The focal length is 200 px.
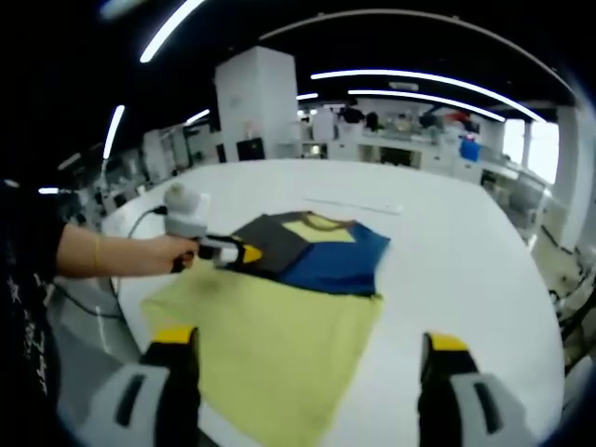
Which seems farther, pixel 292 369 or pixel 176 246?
pixel 176 246

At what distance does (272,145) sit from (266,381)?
302.4 centimetres

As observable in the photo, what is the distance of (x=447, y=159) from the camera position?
5.523 ft

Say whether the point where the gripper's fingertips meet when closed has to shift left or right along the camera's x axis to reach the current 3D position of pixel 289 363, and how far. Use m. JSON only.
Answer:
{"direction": "left", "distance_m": 0.032}

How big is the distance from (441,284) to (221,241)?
1.247 feet

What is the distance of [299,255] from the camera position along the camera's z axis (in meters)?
0.360

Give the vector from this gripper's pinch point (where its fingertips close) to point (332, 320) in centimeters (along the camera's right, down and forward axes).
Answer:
(2.3, 5.1, 11.4)

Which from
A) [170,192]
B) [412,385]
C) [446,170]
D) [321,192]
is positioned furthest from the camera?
[446,170]

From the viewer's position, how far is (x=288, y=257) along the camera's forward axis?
1.173ft

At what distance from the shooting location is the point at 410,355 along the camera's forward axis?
0.596 feet

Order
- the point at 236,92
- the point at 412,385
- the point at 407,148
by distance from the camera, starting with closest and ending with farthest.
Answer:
the point at 412,385 → the point at 407,148 → the point at 236,92

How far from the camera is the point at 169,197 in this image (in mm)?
214

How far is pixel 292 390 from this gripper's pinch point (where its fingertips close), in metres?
0.115

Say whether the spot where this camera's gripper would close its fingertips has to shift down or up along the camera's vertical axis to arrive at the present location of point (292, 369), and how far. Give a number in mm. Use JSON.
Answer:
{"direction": "down", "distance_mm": 91}

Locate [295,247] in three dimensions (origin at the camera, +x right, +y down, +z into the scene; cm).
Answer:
(-2.2, 1.3, 38.3)

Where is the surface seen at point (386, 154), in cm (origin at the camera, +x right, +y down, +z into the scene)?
(134.0, -146.6, 288.0)

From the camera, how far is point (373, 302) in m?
0.259

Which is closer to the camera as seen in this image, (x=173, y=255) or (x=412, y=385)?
(x=412, y=385)

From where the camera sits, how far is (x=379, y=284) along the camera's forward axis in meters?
0.288

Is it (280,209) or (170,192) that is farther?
(280,209)

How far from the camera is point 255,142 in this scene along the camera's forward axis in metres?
2.488

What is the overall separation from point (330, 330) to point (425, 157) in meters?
2.364

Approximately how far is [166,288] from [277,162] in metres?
1.105

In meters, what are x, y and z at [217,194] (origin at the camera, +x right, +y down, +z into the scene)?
(-0.387, -0.202, 0.767)

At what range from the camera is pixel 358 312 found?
0.814 feet

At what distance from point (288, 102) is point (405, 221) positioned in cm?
325.1

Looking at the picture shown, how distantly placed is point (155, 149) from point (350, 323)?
21.255ft
